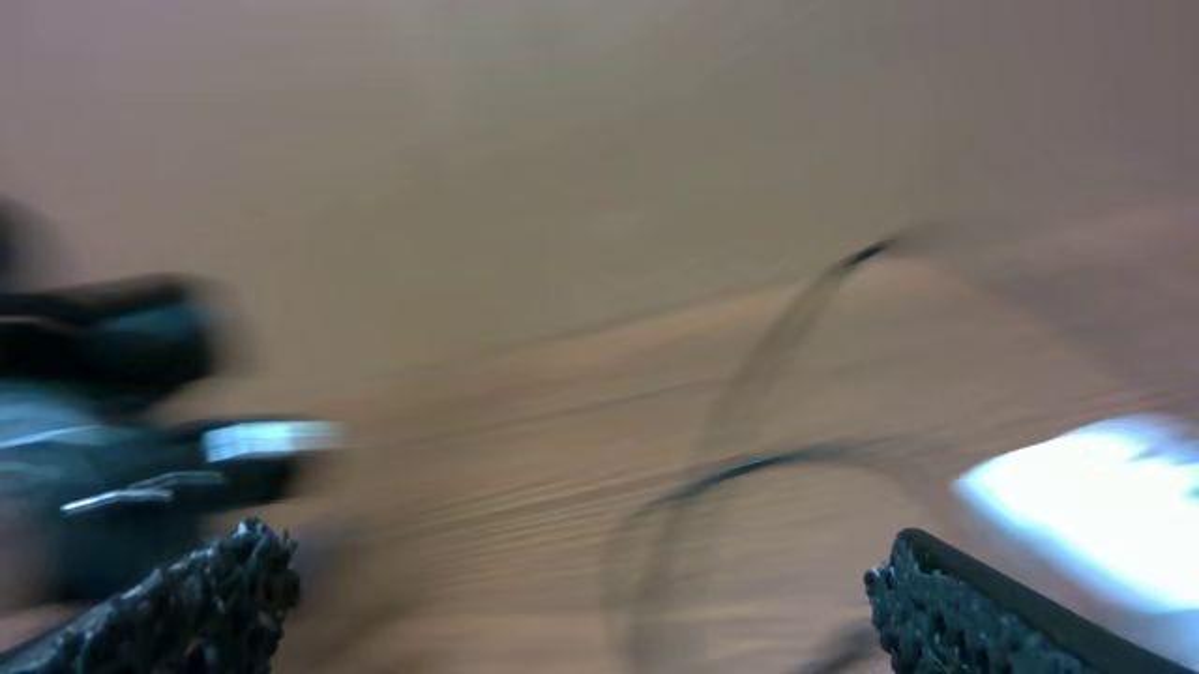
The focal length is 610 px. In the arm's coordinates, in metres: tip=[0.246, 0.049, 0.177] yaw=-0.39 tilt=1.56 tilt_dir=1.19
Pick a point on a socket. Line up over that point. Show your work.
Socket: at (1096, 491)
Where the gripper would land: below the picture
Offset right in the picture ≈ 0.163 m
Offset up in the picture ≈ 0.140 m
Picture right, in the arm's axes = (cos(yaw), sin(yaw)) = (cos(-0.39), sin(-0.39)) = (0.925, -0.380)
Picture up, in the arm's axes = (-sin(yaw), cos(yaw)) = (0.380, 0.925)
Move = offset right × picture right + offset up × picture up = 0.163 × (0.925, -0.380) + 0.140 × (0.380, 0.925) = (0.204, 0.068) m
Goal = tip + move = (0.246, 0.049) + (0.204, 0.068) = (0.450, 0.117) m
Length of the move = √(0.204² + 0.068²) = 0.215 m
Lined up before moving (within 0.02 m)? 0.215 ≥ 0.02, so no
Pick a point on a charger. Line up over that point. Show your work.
Charger: at (748, 465)
Where the gripper would land: below the picture
Offset right in the picture ≈ 0.024 m
Offset up in the picture ≈ 0.239 m
Picture right, in the arm's axes = (cos(yaw), sin(yaw)) = (cos(-0.39), sin(-0.39)) = (0.925, -0.380)
Picture up, in the arm's axes = (-sin(yaw), cos(yaw)) = (0.380, 0.925)
Move = offset right × picture right + offset up × picture up = 0.024 × (0.925, -0.380) + 0.239 × (0.380, 0.925) = (0.113, 0.212) m
Goal = tip + move = (0.246, 0.049) + (0.113, 0.212) = (0.359, 0.261) m
Length of the move = √(0.113² + 0.212²) = 0.240 m
Lined up before moving (within 0.02 m)? 0.240 ≥ 0.02, so no
